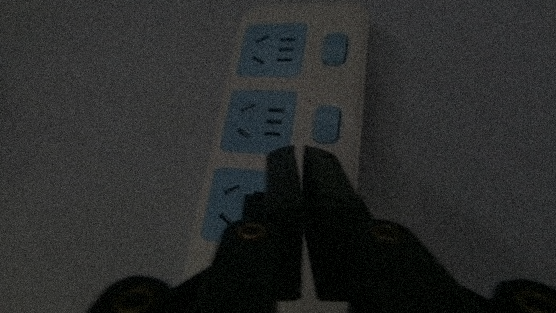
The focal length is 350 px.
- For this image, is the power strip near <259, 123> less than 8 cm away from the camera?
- No
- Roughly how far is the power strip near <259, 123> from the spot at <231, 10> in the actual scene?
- The spot at <231, 10> lies at a distance from the power strip near <259, 123> of about 11.2 cm.
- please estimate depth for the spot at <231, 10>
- The spot at <231, 10> appears at a camera distance of 23.9 cm.
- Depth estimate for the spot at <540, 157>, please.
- In this image, the depth of the spot at <540, 157> is roughly 16.7 cm.
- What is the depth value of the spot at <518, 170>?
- In camera coordinates, the spot at <518, 170> has a depth of 16.7 cm.
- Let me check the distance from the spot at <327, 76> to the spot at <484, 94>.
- From the spot at <327, 76> to the spot at <484, 94> it is 8.3 cm.
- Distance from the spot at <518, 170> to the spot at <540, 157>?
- The straight-line distance between the spot at <540, 157> and the spot at <518, 170> is 1.2 cm.
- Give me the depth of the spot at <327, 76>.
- As far as I can tell, the spot at <327, 76> is 17.2 cm from the camera.
